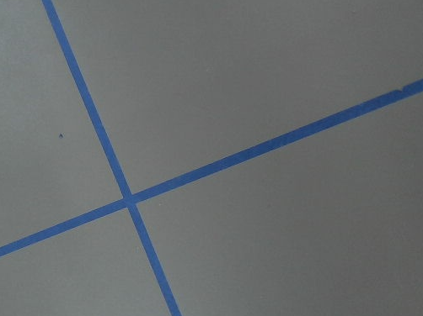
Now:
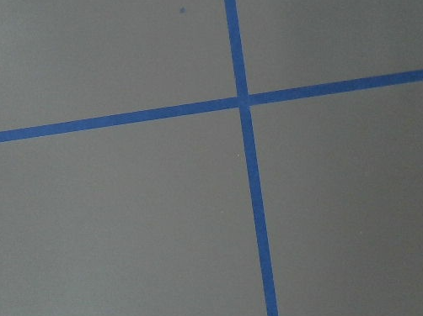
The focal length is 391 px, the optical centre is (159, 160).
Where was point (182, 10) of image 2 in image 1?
[60, 136]
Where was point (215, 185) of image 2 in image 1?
[126, 277]
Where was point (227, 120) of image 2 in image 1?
[118, 221]
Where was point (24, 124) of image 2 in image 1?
out of view
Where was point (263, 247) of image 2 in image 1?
out of view
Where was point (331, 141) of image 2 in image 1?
[212, 220]
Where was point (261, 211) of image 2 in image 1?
[170, 292]
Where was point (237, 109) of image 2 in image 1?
[125, 209]
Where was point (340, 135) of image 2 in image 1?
[218, 213]
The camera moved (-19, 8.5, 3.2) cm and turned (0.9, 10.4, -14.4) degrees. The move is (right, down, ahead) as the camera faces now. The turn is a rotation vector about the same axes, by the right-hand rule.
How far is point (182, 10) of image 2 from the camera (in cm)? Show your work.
Match in image 1: (60, 136)
Lens distortion: small
Corrected for the turn = (60, 136) rotated by (-0.9, -10.4, 14.4) degrees = (-10, 106)
Disparity in x = -10 - 182 = -192 px
Pixels from centre = -10 - 159 = -169 px
Depth = (focal length · move right - pixels from centre · move ahead) / disparity = (391 · (-19) - (-169) · 3.2) / (-192) = (-7429 - (-540.8)) / (-192) = -6888.2 / (-192) = 35.9 cm
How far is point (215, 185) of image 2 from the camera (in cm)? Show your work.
Match in image 1: (126, 277)
Lens distortion: small
Corrected for the turn = (126, 277) rotated by (-0.9, -10.4, 14.4) degrees = (22, 267)
Disparity in x = 22 - 215 = -193 px
Pixels from centre = 22 - 159 = -137 px
Depth = (focal length · move right - pixels from centre · move ahead) / disparity = (391 · (-19) - (-137) · 3.2) / (-193) = (-7429 - (-438.4)) / (-193) = -6990.6 / (-193) = 36.2 cm
